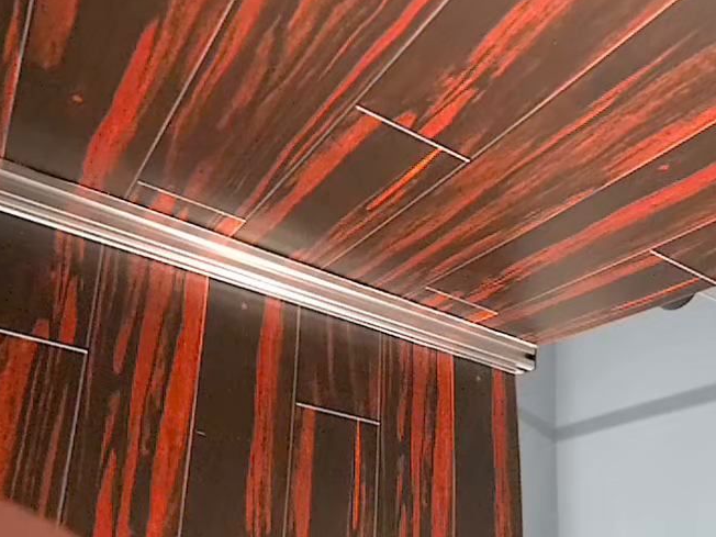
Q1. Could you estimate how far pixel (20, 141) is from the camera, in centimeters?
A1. Close to 68.7 centimeters.

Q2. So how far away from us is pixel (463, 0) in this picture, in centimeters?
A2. Pixel (463, 0) sits about 49.9 centimeters away.

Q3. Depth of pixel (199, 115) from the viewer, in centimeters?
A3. Approximately 62.6 centimeters.

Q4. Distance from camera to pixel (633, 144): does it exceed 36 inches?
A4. no

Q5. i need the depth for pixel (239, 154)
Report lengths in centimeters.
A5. Estimated at 67.0 centimeters.

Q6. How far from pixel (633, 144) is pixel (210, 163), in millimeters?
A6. I get 353 millimeters.

